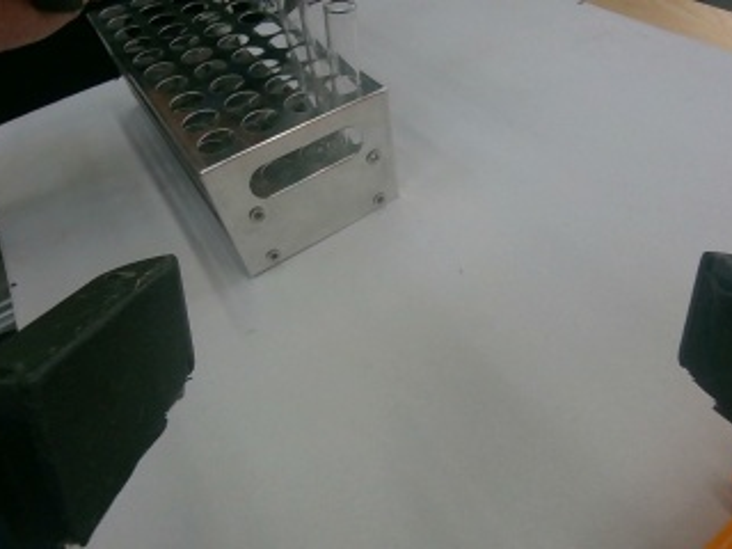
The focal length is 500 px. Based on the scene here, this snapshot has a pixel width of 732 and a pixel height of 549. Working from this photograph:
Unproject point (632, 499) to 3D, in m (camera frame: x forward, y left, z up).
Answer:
(0.179, -0.100, -0.085)

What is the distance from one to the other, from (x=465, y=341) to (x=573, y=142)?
16.5 cm

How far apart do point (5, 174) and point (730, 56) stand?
1.785 ft

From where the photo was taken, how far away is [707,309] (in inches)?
2.87

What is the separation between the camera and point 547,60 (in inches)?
14.87

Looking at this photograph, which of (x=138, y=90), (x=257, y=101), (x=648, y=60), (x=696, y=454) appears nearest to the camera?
(x=696, y=454)

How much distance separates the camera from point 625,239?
0.26 meters

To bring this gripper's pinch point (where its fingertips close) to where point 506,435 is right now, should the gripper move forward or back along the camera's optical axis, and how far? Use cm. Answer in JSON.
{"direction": "forward", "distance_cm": 9.1}

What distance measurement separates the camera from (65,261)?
0.32m

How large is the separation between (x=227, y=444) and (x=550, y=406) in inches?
5.55

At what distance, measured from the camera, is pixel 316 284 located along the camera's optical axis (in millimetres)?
271

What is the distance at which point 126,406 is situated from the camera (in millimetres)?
73

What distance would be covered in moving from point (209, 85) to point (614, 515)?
0.912ft

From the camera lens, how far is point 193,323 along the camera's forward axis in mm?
269

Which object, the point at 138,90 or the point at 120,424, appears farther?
the point at 138,90

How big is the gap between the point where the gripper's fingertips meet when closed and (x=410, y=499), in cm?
11.6

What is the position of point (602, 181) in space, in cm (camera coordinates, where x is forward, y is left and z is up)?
(28.6, -14.1, 5.5)

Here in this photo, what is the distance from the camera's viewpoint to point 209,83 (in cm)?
27.7

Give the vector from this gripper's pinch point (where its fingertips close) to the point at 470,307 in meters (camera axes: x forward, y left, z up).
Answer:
(0.134, -0.036, -0.010)

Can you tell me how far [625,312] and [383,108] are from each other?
158 mm

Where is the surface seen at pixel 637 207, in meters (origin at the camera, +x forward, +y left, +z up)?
(0.269, -0.153, 0.038)

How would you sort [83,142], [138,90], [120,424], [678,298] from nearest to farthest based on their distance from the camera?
1. [120,424]
2. [678,298]
3. [138,90]
4. [83,142]

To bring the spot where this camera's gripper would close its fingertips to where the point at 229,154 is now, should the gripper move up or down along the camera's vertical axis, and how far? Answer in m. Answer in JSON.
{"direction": "up", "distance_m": 0.062}

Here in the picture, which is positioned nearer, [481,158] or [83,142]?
[481,158]

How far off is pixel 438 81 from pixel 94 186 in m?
0.26

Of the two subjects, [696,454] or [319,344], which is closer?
[696,454]

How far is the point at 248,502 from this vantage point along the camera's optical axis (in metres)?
0.20
